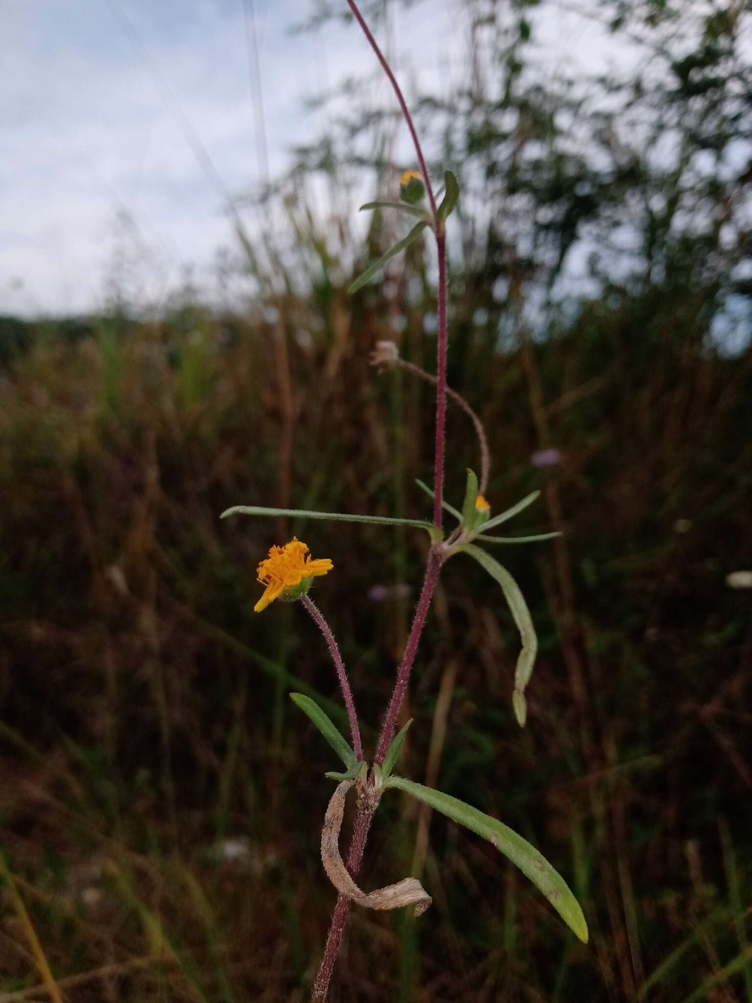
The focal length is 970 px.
[request] The yellow flower disc florets at pixel x=288, y=572 is how far from the dried curled leaf at pixel x=344, y=879?
[reply] approx. 4.2 centimetres
[request] longest dimension the thin flower stalk at pixel x=340, y=670
[reply] approx. 2.4 centimetres
[request] Estimate the physical length of the yellow flower disc florets at pixel x=288, y=572 from the picture.
[reply] approx. 1.3 centimetres
[request] Along its longest axis, how long is the lanceolate green leaf at pixel x=324, y=514?
[reply] approx. 2.7 centimetres
